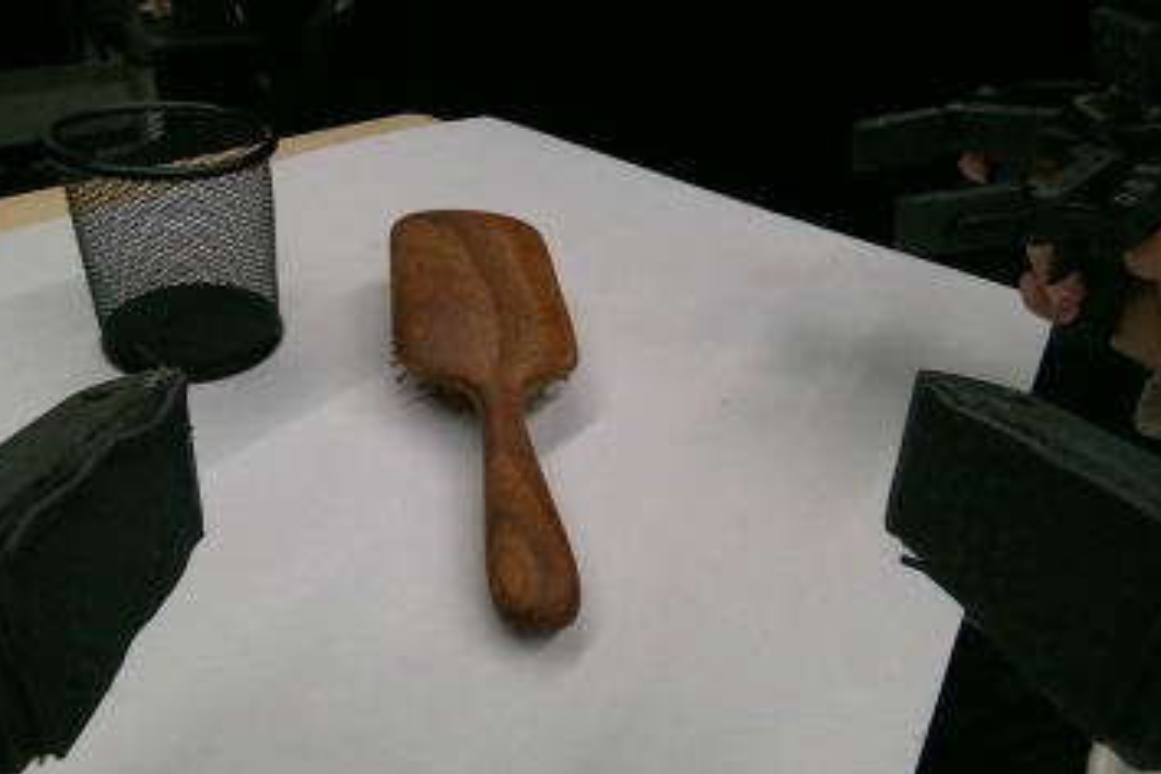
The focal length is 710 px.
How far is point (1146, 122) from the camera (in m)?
0.277
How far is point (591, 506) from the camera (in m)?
0.283
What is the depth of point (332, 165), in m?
0.542
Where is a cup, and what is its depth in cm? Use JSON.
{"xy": [204, 273], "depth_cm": 29.3}
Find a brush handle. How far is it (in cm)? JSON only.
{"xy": [536, 582], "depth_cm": 22.3}
